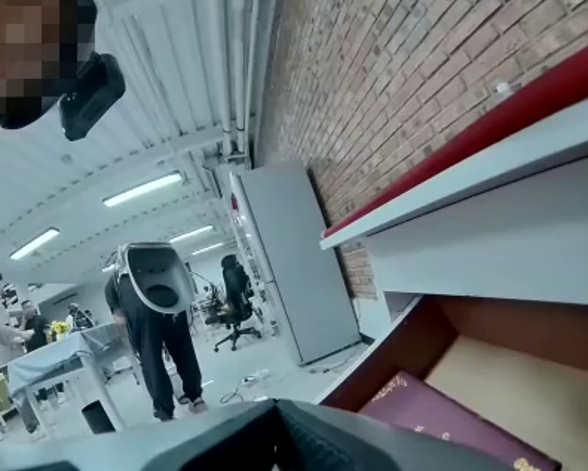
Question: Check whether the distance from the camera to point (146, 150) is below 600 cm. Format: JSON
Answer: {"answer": true}

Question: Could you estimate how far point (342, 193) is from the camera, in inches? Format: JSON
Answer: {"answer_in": 57.6}

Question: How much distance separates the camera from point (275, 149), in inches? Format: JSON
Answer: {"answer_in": 98.4}

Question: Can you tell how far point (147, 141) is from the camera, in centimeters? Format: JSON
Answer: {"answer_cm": 263.8}

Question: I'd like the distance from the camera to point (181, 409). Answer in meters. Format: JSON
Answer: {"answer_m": 1.199}

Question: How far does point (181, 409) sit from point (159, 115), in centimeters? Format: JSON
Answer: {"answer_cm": 301.9}

